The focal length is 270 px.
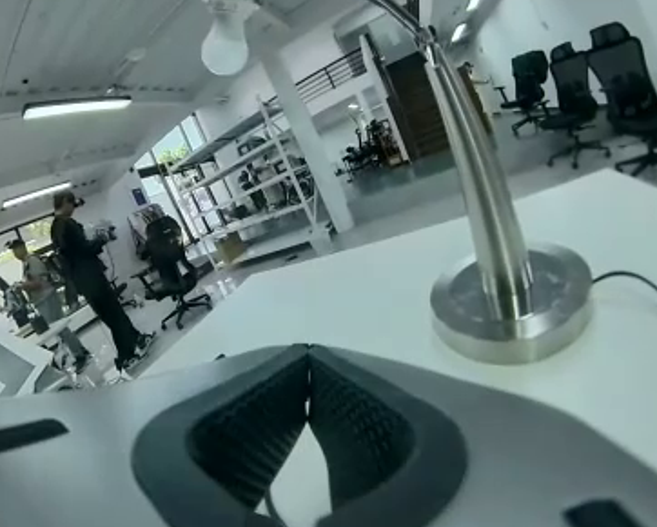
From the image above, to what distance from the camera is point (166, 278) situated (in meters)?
2.703

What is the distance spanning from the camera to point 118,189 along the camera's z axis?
4.097 m

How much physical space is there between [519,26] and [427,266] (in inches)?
186.43

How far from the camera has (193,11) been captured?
1.765 meters

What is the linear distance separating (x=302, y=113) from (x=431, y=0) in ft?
8.982

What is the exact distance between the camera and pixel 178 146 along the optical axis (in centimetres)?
406.1

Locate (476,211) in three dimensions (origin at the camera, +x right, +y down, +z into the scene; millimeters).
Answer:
(131, -42, 225)

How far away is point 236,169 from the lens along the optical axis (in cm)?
347.8

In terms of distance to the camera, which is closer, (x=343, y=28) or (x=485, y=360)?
(x=485, y=360)

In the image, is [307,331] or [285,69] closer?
[307,331]

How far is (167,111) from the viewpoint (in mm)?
3490

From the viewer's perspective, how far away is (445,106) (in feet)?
0.628

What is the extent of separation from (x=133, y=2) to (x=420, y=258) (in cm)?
282.7

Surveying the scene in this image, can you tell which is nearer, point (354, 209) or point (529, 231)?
point (529, 231)

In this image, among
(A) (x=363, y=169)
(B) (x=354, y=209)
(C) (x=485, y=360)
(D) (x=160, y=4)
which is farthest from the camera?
(A) (x=363, y=169)

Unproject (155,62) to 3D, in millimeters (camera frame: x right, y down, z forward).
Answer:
(-1999, -2252, 2271)

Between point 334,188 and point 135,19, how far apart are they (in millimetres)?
2825

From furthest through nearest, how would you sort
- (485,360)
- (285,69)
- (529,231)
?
1. (285,69)
2. (529,231)
3. (485,360)

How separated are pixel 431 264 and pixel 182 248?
3.014 metres

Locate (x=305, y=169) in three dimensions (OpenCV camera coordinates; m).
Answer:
(-0.290, -1.215, 3.420)

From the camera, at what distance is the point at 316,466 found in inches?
7.51

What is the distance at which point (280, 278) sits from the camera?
2.017 ft

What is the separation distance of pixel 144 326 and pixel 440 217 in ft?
12.176
